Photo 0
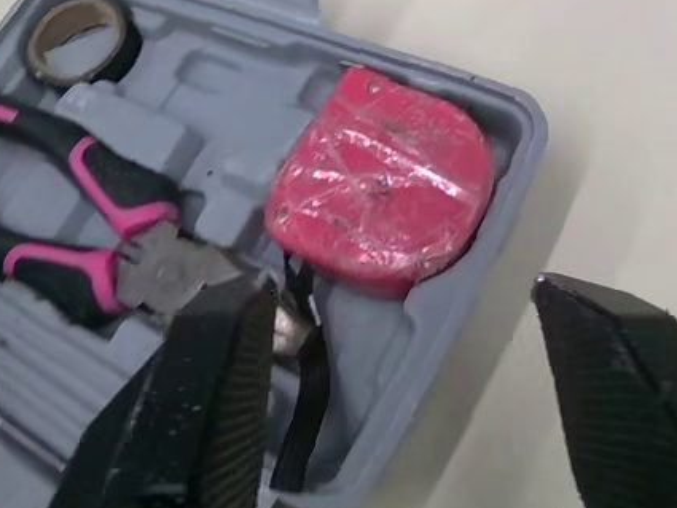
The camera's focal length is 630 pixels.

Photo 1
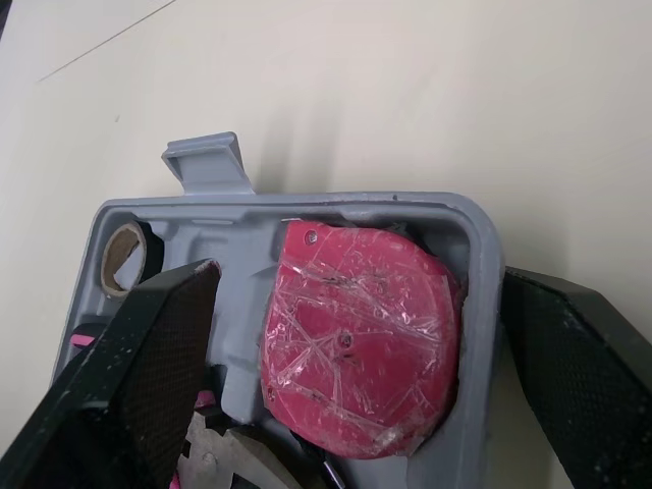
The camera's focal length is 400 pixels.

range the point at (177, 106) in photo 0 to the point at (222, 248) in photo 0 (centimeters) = 6
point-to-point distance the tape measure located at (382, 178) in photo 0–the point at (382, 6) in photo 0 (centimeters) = 8
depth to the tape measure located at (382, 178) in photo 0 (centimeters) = 17
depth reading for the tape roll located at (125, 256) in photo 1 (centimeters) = 20
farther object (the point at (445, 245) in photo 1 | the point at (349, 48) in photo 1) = point at (349, 48) in photo 1
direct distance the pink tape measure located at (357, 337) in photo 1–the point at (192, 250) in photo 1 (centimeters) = 10
